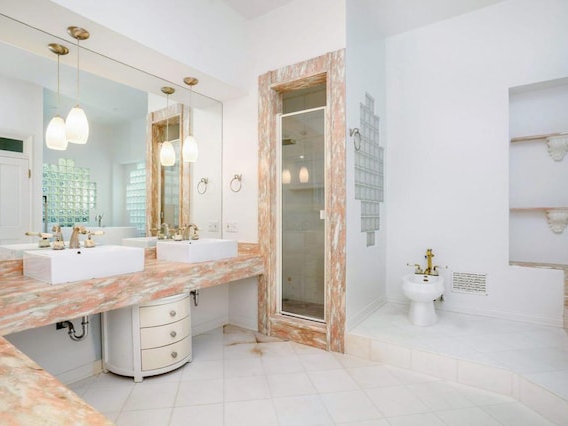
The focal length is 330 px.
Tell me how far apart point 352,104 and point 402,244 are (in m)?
1.71

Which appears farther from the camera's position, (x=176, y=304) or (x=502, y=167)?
(x=502, y=167)

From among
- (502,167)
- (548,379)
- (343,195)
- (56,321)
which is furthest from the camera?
(502,167)

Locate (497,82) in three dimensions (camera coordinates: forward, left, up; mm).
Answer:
(3245, -2047, 1255)

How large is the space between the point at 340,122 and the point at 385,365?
6.43 feet

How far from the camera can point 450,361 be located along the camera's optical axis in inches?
92.5

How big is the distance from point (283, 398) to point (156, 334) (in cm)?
98

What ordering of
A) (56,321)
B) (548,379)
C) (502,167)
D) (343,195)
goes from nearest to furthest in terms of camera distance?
(56,321) < (548,379) < (343,195) < (502,167)

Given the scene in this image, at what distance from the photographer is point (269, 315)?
3.14 metres

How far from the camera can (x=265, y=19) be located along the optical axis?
318cm

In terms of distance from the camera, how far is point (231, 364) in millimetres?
2534

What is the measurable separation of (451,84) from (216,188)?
2648mm

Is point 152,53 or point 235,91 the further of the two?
point 235,91

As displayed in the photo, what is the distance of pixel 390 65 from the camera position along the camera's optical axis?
148 inches

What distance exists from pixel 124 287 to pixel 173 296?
0.46 m

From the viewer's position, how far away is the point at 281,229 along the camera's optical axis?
3.20 m

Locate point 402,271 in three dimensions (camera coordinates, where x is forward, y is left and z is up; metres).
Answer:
(3.72, -1.32, -0.65)

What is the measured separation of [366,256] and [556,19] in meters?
2.69

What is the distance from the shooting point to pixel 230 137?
11.1ft

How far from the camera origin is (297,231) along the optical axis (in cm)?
322

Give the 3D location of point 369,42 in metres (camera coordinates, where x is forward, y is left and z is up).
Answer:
(3.28, -0.84, 1.68)

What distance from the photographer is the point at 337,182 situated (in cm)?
277

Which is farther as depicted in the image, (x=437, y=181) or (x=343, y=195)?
(x=437, y=181)
